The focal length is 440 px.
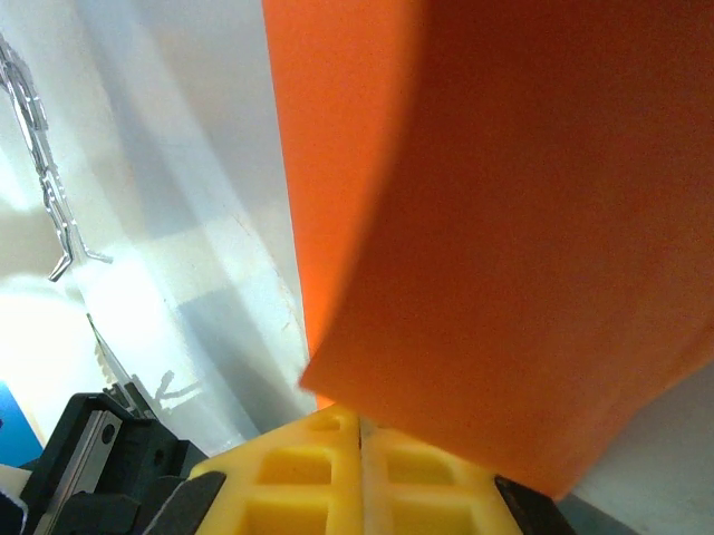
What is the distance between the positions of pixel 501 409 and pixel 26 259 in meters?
0.703

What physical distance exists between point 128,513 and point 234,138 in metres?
0.103

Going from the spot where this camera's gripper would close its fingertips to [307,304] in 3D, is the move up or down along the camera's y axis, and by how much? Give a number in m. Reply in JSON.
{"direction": "up", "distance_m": 0.026}

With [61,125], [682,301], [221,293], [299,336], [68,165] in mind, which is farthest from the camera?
[68,165]

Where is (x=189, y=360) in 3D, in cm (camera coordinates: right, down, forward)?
(-8.4, 4.7, 22.1)

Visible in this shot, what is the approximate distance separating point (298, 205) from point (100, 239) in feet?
0.915

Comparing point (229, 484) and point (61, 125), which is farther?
point (61, 125)

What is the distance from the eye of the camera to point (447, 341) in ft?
0.213

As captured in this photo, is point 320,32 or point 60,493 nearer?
point 320,32

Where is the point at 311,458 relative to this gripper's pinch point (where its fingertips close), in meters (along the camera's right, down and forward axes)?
(-0.008, -0.002, -0.022)

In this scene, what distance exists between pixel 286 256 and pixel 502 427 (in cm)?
5.6

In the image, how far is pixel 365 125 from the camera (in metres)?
0.063

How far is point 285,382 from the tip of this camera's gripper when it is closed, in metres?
0.040

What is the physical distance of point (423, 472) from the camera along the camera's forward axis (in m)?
0.072

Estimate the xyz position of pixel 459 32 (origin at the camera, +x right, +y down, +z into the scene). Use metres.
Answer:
(0.012, -0.026, 0.048)

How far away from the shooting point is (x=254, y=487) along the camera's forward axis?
60mm

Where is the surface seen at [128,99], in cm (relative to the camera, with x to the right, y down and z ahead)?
(-7.5, -5.6, 14.4)

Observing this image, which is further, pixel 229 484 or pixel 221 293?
pixel 221 293

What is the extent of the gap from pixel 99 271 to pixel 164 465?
0.274m

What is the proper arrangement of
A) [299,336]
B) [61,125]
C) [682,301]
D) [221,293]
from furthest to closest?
[61,125]
[221,293]
[299,336]
[682,301]

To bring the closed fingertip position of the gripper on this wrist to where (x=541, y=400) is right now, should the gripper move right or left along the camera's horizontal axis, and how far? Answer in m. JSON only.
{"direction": "right", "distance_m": 0.024}

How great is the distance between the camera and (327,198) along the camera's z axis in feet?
0.246

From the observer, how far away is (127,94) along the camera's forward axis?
5.64 inches

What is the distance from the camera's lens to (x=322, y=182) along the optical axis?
7.4cm

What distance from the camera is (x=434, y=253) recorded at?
6.2 cm

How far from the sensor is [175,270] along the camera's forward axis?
0.577ft

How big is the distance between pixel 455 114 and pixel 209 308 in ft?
0.423
